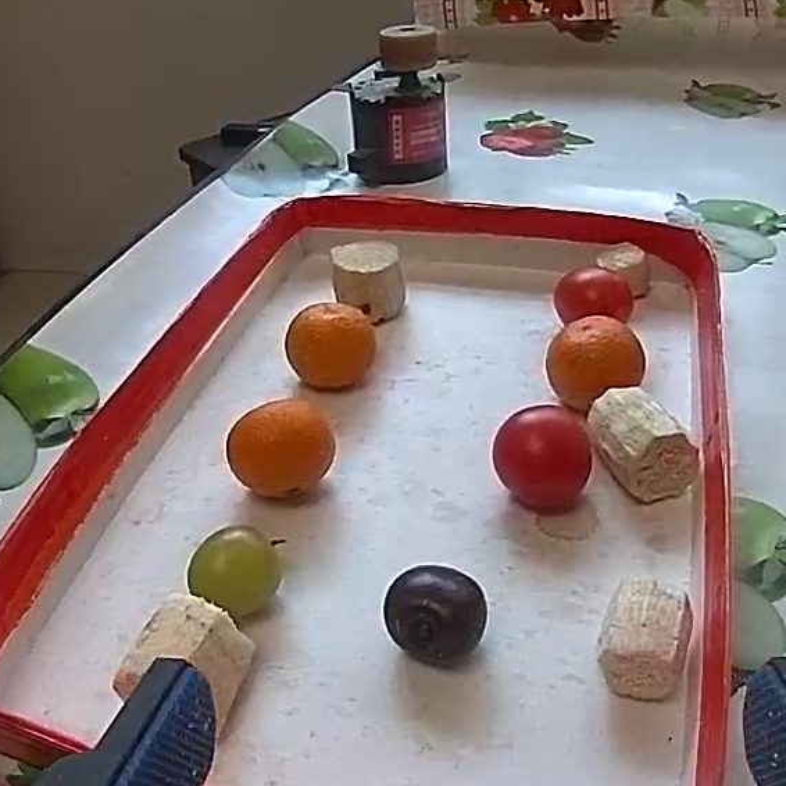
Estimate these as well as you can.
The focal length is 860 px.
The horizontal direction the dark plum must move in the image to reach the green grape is left.
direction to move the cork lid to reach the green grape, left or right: left
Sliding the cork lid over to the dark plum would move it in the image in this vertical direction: down.
